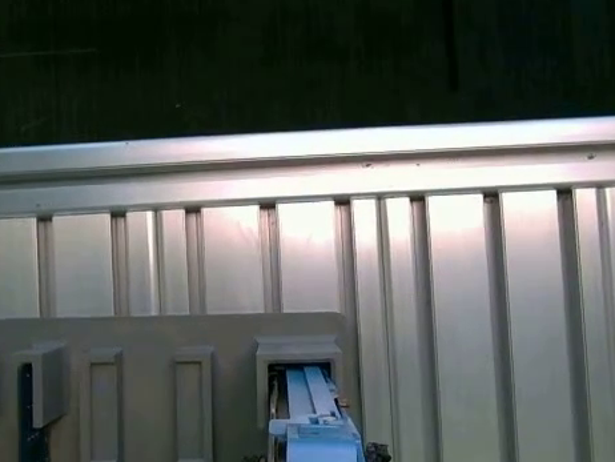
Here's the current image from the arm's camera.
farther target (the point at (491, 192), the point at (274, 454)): The point at (491, 192)
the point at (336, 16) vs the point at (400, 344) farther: The point at (336, 16)
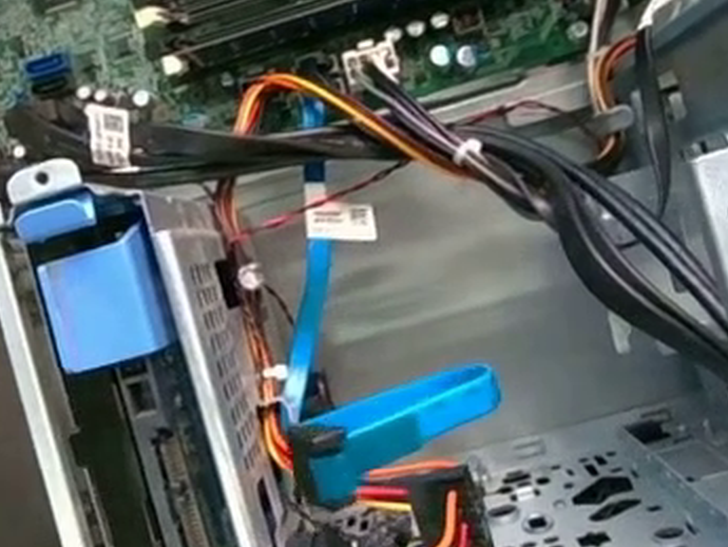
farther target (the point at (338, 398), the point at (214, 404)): The point at (338, 398)
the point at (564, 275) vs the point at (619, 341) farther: The point at (564, 275)
